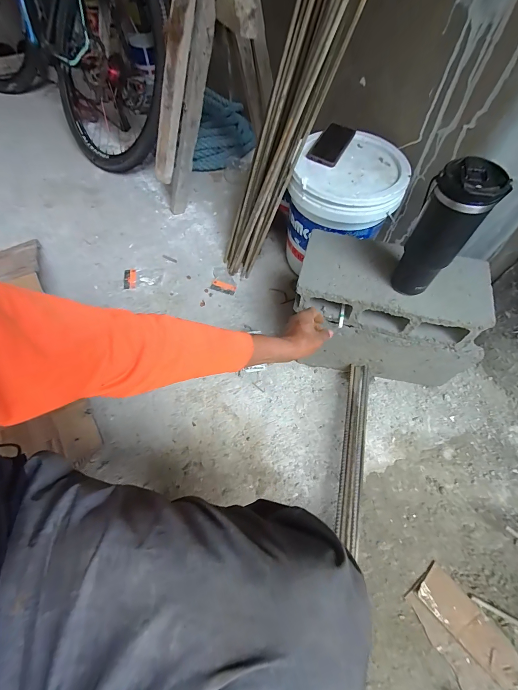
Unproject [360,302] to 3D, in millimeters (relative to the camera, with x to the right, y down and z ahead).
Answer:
(209, -88, 612)

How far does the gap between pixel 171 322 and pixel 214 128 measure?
130.4cm

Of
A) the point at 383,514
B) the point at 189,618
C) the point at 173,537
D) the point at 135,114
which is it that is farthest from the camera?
the point at 135,114

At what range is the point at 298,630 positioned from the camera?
197 mm

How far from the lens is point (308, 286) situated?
0.63 meters

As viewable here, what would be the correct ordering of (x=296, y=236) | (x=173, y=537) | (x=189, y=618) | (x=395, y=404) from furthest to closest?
(x=296, y=236) > (x=395, y=404) > (x=173, y=537) > (x=189, y=618)

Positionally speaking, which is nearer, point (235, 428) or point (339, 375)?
point (235, 428)

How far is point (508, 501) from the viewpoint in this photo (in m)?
0.70

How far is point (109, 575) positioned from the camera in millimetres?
274

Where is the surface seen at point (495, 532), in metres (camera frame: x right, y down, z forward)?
(0.535, 0.426, 0.671)

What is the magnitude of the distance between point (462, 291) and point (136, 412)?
814 mm

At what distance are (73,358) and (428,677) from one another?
84.8 cm

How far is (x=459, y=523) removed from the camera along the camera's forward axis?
0.69m

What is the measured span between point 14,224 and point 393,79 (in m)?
1.44

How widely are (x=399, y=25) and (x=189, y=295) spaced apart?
34.53 inches

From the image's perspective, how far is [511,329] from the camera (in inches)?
28.80

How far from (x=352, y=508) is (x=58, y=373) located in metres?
0.62

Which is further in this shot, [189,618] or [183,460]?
[183,460]

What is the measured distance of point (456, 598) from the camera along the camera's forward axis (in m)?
0.61

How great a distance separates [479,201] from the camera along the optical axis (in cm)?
40.8

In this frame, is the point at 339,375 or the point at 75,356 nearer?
the point at 75,356

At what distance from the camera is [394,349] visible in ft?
2.30

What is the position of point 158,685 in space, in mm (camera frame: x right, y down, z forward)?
(-79, 266, 231)
